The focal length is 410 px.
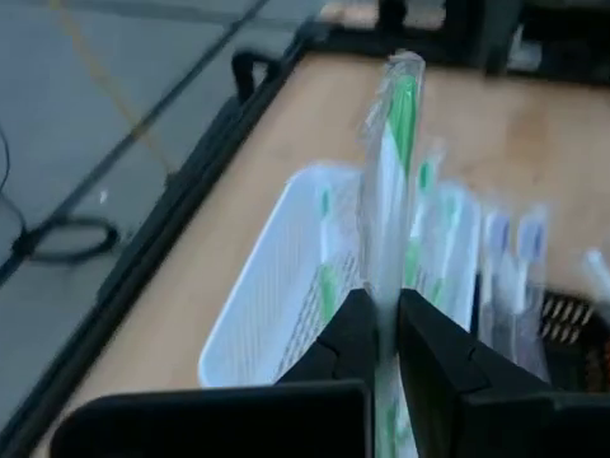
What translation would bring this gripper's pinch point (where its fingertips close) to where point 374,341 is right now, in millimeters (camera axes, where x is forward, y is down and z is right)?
(-31, 1, -9)

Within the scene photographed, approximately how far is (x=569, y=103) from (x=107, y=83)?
7.672 feet

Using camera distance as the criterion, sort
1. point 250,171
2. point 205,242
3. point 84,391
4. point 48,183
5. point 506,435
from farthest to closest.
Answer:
point 48,183 → point 250,171 → point 205,242 → point 84,391 → point 506,435

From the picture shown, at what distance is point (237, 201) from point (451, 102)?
0.297 m

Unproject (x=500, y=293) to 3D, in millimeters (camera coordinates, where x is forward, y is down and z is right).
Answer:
(268, 44, 133)

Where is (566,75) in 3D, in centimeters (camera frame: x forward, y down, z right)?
(50.0, -19.9, 33.9)

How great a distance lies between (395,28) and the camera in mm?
607

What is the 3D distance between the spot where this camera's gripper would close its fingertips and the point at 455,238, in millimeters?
192

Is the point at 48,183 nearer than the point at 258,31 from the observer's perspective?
Yes

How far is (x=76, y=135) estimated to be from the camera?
1.993 m

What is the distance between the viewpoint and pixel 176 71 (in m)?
2.296

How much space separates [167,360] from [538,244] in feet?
0.943

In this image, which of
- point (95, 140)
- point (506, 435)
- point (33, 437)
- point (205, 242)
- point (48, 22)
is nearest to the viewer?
point (506, 435)

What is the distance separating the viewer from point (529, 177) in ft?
1.356

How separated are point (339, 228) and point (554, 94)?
0.365m

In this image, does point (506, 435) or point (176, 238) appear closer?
point (506, 435)

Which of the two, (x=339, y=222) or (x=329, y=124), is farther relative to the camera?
(x=329, y=124)

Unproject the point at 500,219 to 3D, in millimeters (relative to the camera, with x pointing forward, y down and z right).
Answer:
(270, -7, 134)

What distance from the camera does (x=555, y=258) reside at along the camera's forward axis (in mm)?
349

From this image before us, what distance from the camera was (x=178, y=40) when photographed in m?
2.537

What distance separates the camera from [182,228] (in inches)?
16.24

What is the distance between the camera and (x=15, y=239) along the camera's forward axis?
1.568m

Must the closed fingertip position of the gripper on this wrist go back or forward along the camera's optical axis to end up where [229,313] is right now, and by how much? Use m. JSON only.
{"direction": "forward", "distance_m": 0.153}

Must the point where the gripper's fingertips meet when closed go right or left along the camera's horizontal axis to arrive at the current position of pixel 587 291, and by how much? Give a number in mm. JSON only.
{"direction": "right", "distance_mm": 170}

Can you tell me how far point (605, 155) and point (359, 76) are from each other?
32.0cm

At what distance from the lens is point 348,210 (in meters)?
0.351

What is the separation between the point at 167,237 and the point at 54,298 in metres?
1.242
